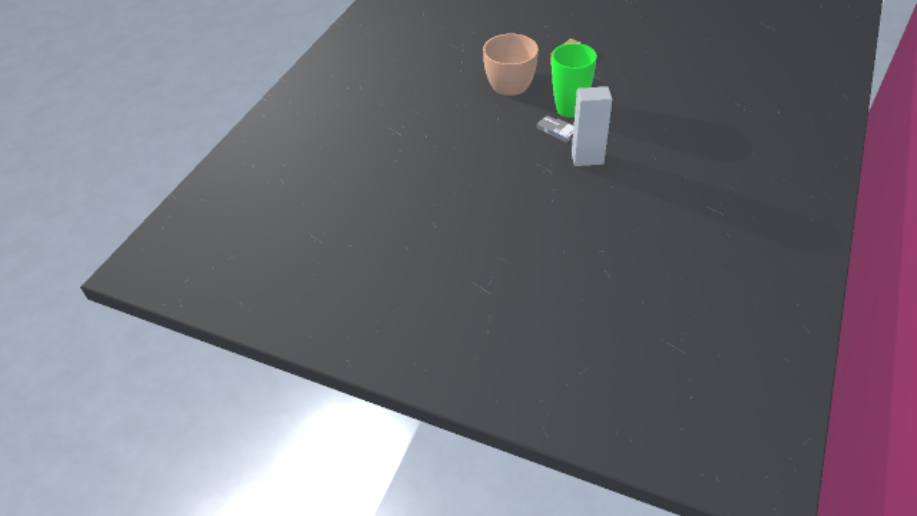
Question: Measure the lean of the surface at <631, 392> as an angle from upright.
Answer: 90°

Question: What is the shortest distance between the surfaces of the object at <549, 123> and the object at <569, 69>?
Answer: 1.8 centimeters

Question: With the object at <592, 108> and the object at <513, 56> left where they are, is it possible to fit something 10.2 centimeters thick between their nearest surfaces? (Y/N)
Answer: Y

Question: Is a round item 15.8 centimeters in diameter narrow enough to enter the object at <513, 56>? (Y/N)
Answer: N

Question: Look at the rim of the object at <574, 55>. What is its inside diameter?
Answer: 6.2 centimeters

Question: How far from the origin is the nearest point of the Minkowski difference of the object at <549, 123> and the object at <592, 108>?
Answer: 2.5 centimeters

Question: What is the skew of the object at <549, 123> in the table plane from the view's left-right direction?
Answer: 41°

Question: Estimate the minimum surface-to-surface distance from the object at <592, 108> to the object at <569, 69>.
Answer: 7.5 centimeters

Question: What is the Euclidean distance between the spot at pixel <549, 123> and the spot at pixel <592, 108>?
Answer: 14.0 centimeters

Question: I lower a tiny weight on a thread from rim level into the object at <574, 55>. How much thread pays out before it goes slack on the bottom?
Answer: 9.9 centimeters

